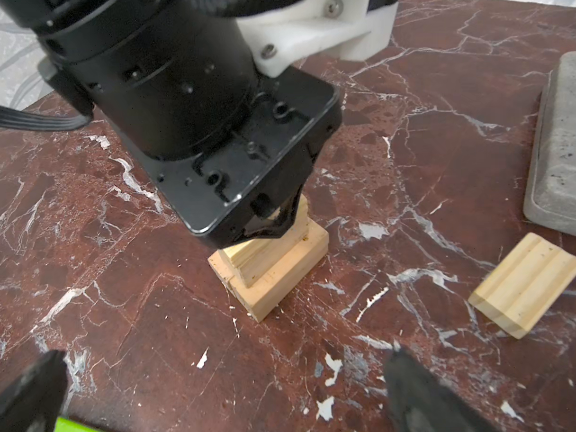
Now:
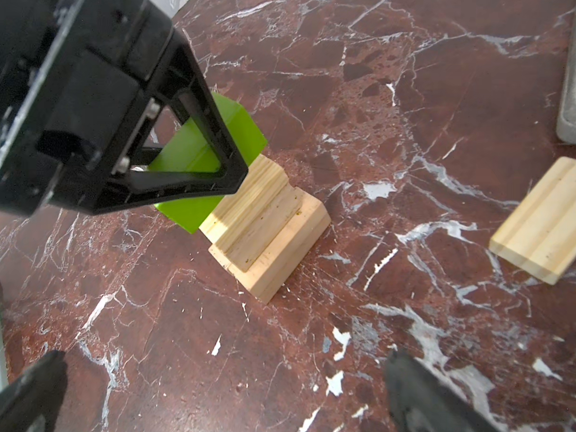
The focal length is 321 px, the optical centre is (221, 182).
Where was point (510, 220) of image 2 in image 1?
[490, 279]
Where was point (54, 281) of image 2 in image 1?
[7, 263]
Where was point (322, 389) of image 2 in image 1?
[312, 412]
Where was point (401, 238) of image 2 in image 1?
[392, 278]
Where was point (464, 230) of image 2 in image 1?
[447, 281]
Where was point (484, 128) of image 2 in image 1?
[465, 194]
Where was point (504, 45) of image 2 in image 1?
[483, 128]
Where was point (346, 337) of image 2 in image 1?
[338, 364]
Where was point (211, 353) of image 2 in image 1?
[196, 365]
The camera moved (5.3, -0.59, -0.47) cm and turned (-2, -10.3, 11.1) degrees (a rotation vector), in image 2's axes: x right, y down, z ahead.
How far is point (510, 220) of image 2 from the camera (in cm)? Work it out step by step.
Same point in image 1: (490, 279)
Lens distortion: small, but non-square pixels can throw off triangulation
Depth by eye ≈ 17.1 cm
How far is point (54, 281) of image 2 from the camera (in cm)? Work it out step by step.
Same point in image 1: (7, 263)
Lens distortion: small, but non-square pixels can throw off triangulation
Depth by eye ≈ 37.5 cm
